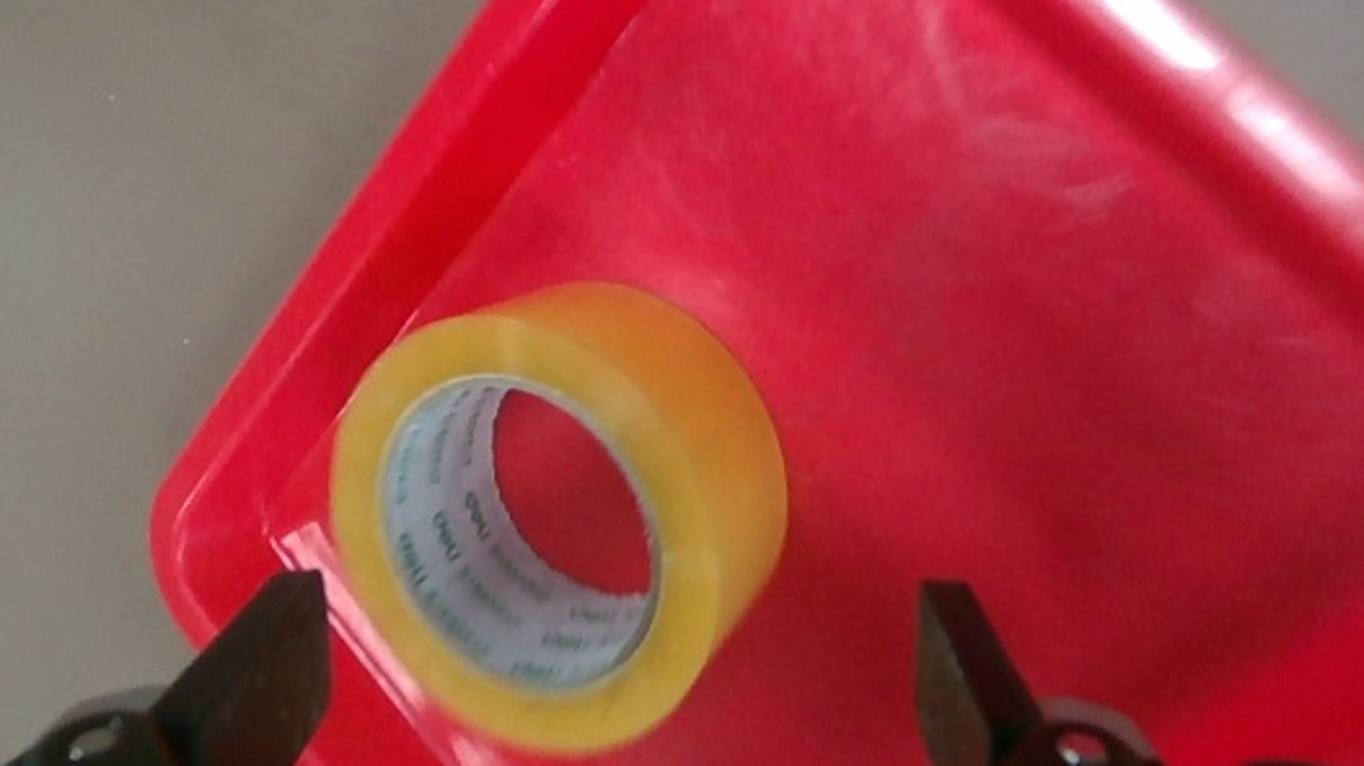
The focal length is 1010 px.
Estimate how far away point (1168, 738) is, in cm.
23.6
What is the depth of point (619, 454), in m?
0.228
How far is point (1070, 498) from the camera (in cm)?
23.8
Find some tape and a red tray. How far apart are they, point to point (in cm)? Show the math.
Tape: pixel (550, 661), depth ~ 26.4 cm
Red tray: pixel (1101, 342), depth ~ 23.1 cm
Offset in the image plane ~ 15.9 cm
Depth offset = 26.4 - 23.1 = 3.3 cm
Distance = sqrt(offset in the image plane**2 + depth offset**2) = sqrt(15.9**2 + 3.3**2) = 16.2 cm
